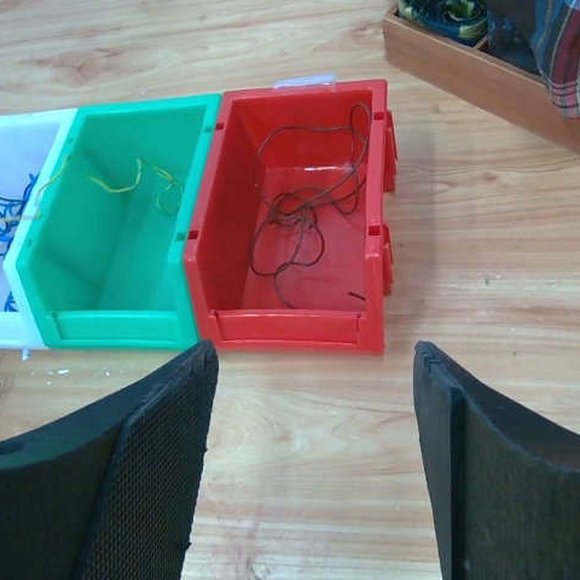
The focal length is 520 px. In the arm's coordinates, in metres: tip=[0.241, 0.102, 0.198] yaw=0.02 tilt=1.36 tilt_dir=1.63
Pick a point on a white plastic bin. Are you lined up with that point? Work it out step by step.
White plastic bin: pixel (5, 145)
Going straight down, the gripper lands at: (389, 466)
Error right in the picture: about -0.305 m
Error up in the picture: about 0.257 m
Picture right, in the arm's axes = (cos(yaw), sin(yaw)) = (cos(0.02), sin(0.02)) = (1.000, 0.020)
Picture up, in the arm's axes = (-sin(yaw), cos(yaw)) = (-0.020, 1.000)
Move = error right * picture right + error up * picture up = -0.305 * (1.000, 0.020) + 0.257 * (-0.020, 1.000) = (-0.310, 0.251) m
New position = tip + move = (0.241, 0.102) + (-0.310, 0.251) = (-0.069, 0.353) m
Distance to move = sqrt((-0.310)^2 + 0.251^2) = 0.399 m
Lined up (within 0.02 m)? 0.399 >= 0.02, so no
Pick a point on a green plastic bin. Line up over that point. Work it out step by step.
Green plastic bin: pixel (98, 266)
Going straight down, the gripper lands at: (389, 466)
Error right in the picture: about -0.221 m
Error up in the picture: about 0.154 m
Picture right, in the arm's axes = (cos(yaw), sin(yaw)) = (cos(0.02), sin(0.02)) = (1.000, 0.020)
Picture up, in the arm's axes = (-sin(yaw), cos(yaw)) = (-0.020, 1.000)
Move = error right * picture right + error up * picture up = -0.221 * (1.000, 0.020) + 0.154 * (-0.020, 1.000) = (-0.224, 0.150) m
New position = tip + move = (0.241, 0.102) + (-0.224, 0.150) = (0.017, 0.252) m
Distance to move = sqrt((-0.224)^2 + 0.150^2) = 0.270 m
Lined up before moving (within 0.02 m)? 0.270 >= 0.02, so no
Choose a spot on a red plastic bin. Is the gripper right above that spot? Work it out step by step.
Red plastic bin: pixel (286, 145)
Going straight down, the gripper lands at: (389, 466)
Error right in the picture: about -0.064 m
Error up in the picture: about 0.234 m
Picture right, in the arm's axes = (cos(yaw), sin(yaw)) = (cos(0.02), sin(0.02)) = (1.000, 0.020)
Picture up, in the arm's axes = (-sin(yaw), cos(yaw)) = (-0.020, 1.000)
Move = error right * picture right + error up * picture up = -0.064 * (1.000, 0.020) + 0.234 * (-0.020, 1.000) = (-0.069, 0.233) m
New position = tip + move = (0.241, 0.102) + (-0.069, 0.233) = (0.172, 0.335) m
Distance to move = sqrt((-0.069)^2 + 0.233^2) = 0.243 m
Lined up (within 0.02 m)? 0.243 >= 0.02, so no
